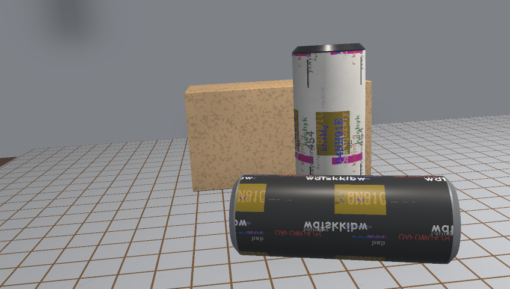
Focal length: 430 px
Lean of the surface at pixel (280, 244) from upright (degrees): 20 deg
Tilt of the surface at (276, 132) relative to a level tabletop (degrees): 90 deg
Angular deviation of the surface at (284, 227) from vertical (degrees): 7 deg
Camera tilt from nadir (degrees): 77 deg
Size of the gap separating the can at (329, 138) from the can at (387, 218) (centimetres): 1.1 centimeters
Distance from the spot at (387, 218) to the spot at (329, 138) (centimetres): 7.8 centimeters
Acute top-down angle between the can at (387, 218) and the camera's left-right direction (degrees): 11 deg
